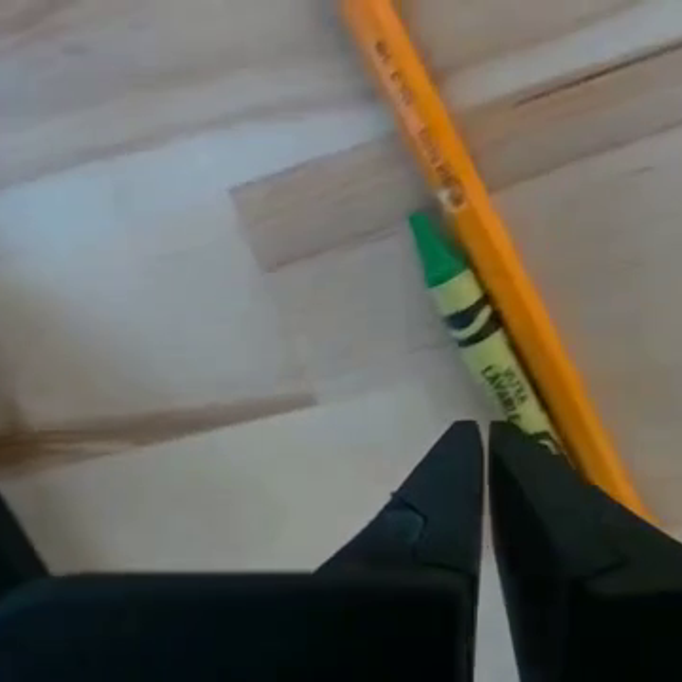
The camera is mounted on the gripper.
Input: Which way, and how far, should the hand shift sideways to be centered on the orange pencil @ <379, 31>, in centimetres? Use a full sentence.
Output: The lateral move that lines the hand up with the orange pencil @ <379, 31> is 1.8 centimetres left.
